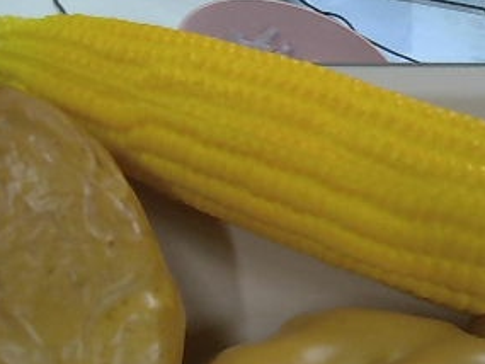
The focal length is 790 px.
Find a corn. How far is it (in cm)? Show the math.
Position in the image: (419, 196)
Opposite edges: (276, 241), (339, 72)
Apparent span = √((339 - 276)² + (241 - 72)²) = 180 px
Physical span ≈ 4.4 cm
Distance = focal length × physical span / apparent span = 790 × 4.4 / 180 = 19.3 cm
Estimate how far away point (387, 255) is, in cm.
18.3
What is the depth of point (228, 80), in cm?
19.3
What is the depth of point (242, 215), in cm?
19.0
